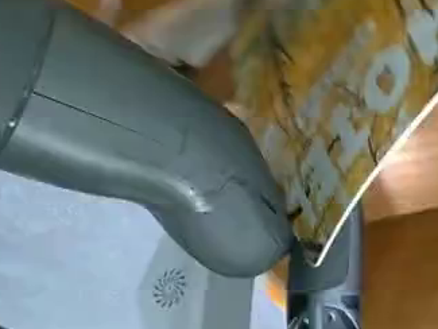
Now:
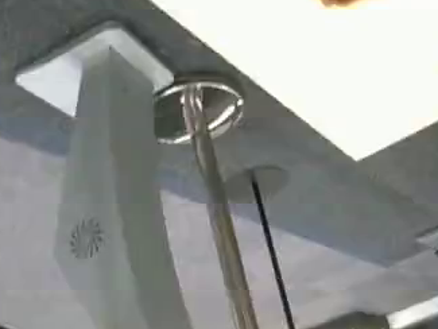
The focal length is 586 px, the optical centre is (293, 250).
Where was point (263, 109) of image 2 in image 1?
hidden
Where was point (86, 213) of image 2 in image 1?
[175, 266]
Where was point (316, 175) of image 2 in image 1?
hidden
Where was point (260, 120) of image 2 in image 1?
hidden
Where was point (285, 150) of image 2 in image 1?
hidden
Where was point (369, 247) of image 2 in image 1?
out of view
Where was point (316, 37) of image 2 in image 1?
hidden
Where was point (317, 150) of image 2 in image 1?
out of view
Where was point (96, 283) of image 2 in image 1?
out of view
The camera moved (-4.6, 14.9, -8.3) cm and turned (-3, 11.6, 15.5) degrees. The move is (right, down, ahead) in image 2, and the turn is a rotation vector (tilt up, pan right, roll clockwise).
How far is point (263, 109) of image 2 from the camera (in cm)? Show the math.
Same point in image 1: hidden, so can't triangulate
Estimated depth ≈ 201.4 cm
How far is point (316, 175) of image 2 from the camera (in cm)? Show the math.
Same point in image 1: hidden, so can't triangulate
Estimated depth ≈ 260.5 cm
